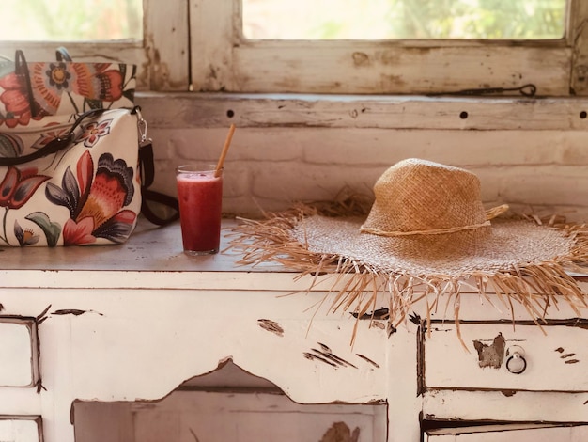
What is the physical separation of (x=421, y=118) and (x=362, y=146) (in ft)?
0.42

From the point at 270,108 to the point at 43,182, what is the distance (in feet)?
1.54

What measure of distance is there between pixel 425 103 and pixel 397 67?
13 centimetres

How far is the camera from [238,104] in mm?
1296

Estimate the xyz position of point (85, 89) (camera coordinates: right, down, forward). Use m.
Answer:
(-0.37, -0.23, 1.14)

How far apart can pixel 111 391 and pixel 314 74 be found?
761 mm

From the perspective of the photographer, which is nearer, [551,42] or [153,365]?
[153,365]

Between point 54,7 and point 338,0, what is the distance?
609 mm

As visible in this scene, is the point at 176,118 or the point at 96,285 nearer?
the point at 96,285

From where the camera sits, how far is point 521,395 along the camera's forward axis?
37.4 inches

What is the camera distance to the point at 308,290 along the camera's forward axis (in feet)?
3.01

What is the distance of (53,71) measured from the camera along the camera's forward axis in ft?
3.67

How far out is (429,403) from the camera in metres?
0.96

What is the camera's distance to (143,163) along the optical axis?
1.18 meters

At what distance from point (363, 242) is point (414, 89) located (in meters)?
0.47

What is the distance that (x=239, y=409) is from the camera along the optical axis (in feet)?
4.75

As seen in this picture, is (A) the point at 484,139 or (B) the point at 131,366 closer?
(B) the point at 131,366

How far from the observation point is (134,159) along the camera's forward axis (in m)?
1.09

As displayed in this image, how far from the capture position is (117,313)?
0.96 metres

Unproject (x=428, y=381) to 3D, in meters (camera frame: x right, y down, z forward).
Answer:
(0.20, 0.24, 0.95)

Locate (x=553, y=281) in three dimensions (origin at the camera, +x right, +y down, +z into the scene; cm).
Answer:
(36, 8, 89)
